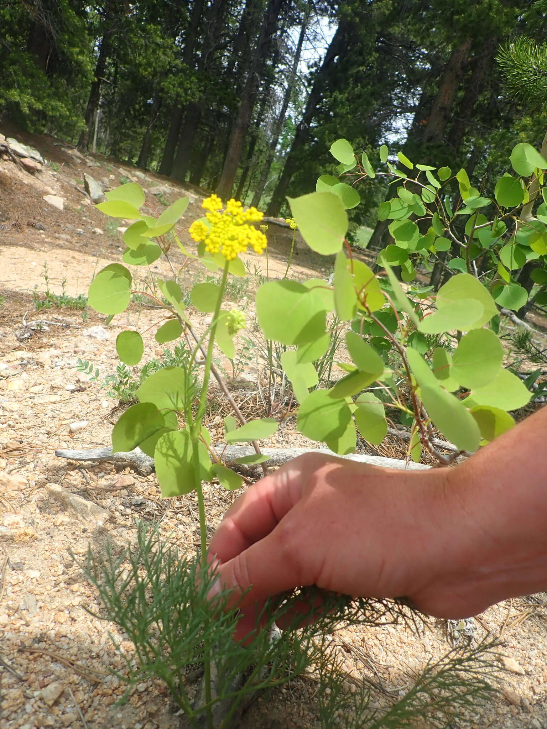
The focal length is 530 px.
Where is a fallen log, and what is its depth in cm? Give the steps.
Pixel: (227, 456)
Edges: (57, 456), (428, 467)
Size in the image = √((428 − 57)² + (467 − 456)²) = 371 px
Actual size ≈ 34.7 cm
Distance from the camera = focal length × actual size ÷ size in the image = 530 × 34.7 ÷ 371 = 49.6 cm
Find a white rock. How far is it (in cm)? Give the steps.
Pixel: (79, 505)
Edges: (46, 487), (107, 520)
Size in the image = √((107 − 46)² + (520 − 487)²) = 69 px
Actual size ≈ 5.6 cm
Distance from the camera = focal length × actual size ÷ size in the image = 530 × 5.6 ÷ 69 = 43.0 cm
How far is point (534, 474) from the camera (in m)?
0.24
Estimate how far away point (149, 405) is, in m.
0.28
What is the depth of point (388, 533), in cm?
26.0
